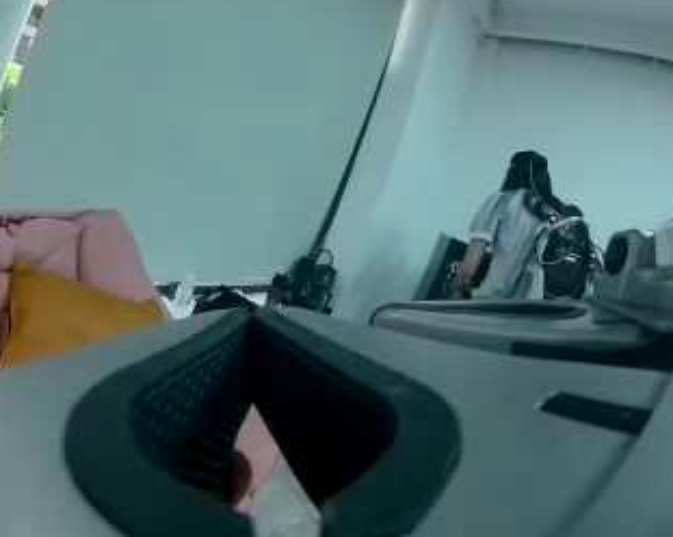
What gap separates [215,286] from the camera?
149.0 cm

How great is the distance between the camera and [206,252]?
4.470 ft

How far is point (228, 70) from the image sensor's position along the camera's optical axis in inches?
38.32

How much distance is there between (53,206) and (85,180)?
13.3 cm

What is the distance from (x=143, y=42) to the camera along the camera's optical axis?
2.260ft

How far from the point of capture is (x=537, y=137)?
240.6cm

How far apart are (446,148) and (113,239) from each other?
247.8 cm

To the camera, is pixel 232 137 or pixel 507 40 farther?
pixel 507 40

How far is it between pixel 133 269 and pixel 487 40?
3.139 metres

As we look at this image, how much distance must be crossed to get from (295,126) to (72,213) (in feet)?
3.479

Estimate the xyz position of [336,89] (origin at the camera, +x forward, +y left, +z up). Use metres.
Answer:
(1.508, -0.037, 0.888)

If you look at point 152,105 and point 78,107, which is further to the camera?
point 152,105

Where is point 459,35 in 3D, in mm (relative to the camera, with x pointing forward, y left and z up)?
(1990, -1003, 1571)

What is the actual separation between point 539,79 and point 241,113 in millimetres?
2544

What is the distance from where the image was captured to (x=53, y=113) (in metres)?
0.602

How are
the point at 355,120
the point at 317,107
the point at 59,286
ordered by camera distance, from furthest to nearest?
the point at 355,120, the point at 317,107, the point at 59,286

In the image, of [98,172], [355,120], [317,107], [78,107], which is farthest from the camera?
[355,120]

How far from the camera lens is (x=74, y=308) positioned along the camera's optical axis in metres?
0.501

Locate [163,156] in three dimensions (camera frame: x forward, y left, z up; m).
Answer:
(0.959, 0.584, 0.358)

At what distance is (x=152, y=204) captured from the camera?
1027 mm

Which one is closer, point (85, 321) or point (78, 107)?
point (85, 321)

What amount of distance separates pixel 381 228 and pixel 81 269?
1.739 meters

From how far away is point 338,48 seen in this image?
4.507 ft
